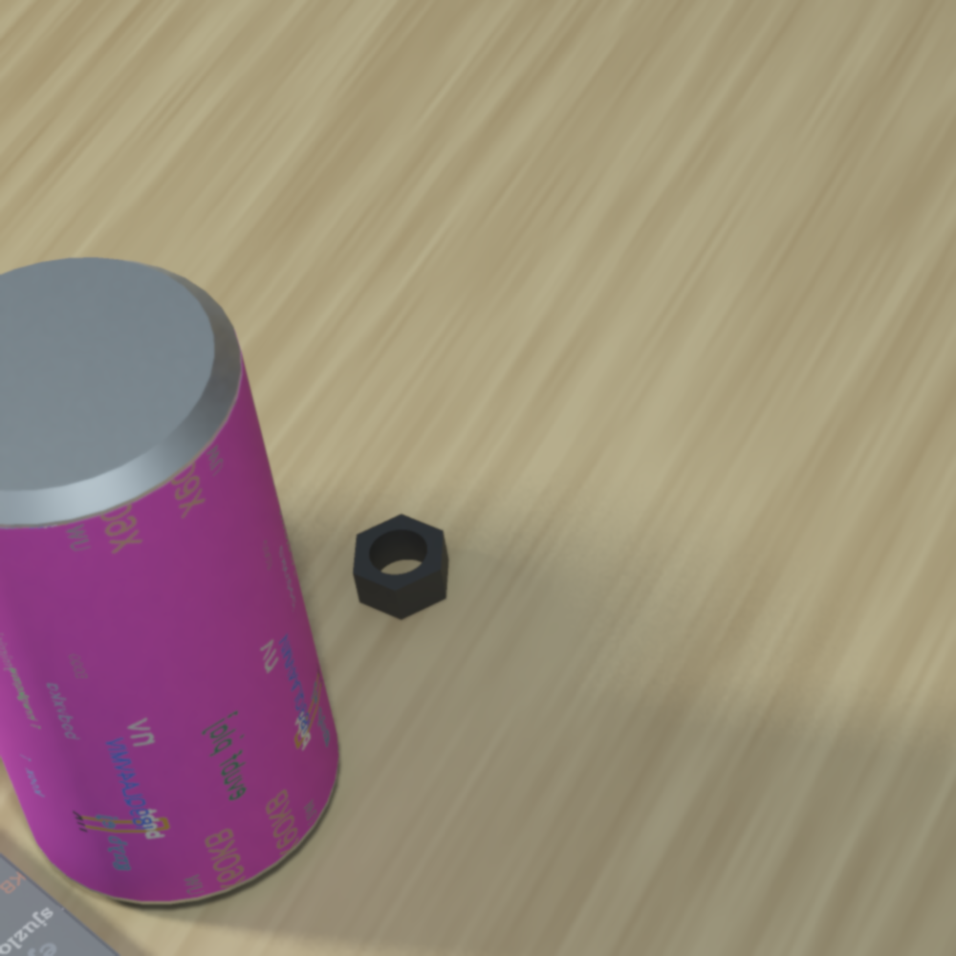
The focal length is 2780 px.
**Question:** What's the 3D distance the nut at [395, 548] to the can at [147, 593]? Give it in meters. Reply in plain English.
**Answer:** Straight-line distance, the nut at [395, 548] to the can at [147, 593]: 0.128 m.

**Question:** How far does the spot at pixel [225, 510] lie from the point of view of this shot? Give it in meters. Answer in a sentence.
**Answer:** Looking through the camera, the spot at pixel [225, 510] is about 0.491 m away.

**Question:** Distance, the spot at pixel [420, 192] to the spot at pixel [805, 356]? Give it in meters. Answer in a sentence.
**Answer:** The straight-line distance between the spot at pixel [420, 192] and the spot at pixel [805, 356] is 0.114 m.

